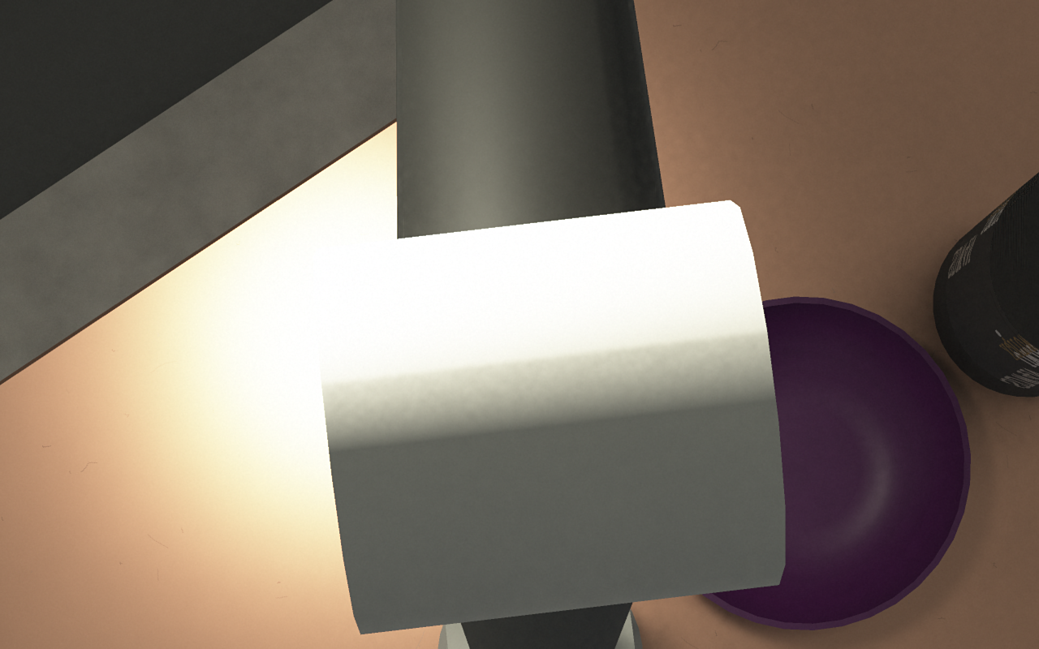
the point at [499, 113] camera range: 54 centimeters
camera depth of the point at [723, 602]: 124 centimeters
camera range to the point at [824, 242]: 130 centimeters
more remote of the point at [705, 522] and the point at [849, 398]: the point at [849, 398]
